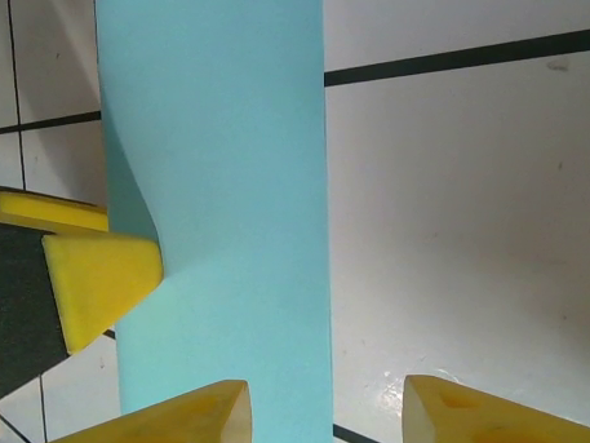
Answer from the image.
<question>The point at (460,94) from the point at (34,419), distance (millimeters)? A rough figure will do.</question>
<answer>Looks like 332 millimeters.</answer>
<question>The point at (264,425) from the point at (527,367), distance (millimeters)? A rough figure will do.</question>
<answer>Looks like 94 millimeters.</answer>
<question>The point at (532,49) from the point at (346,340), distance (millimeters)? A rough figure will do.</question>
<answer>Looks like 87 millimeters.</answer>
<question>State how much farther from the camera the point at (264,425) is than the point at (527,367). Answer in millimeters. A rough figure will do.</question>
<answer>I'd say 62 millimeters.</answer>
<question>Which lies at a shorter distance from the camera: the point at (460,94) or the point at (346,340)?</question>
<answer>It's the point at (460,94).</answer>
